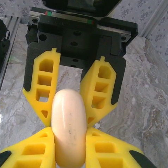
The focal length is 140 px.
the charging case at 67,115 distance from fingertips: 0.022 m.
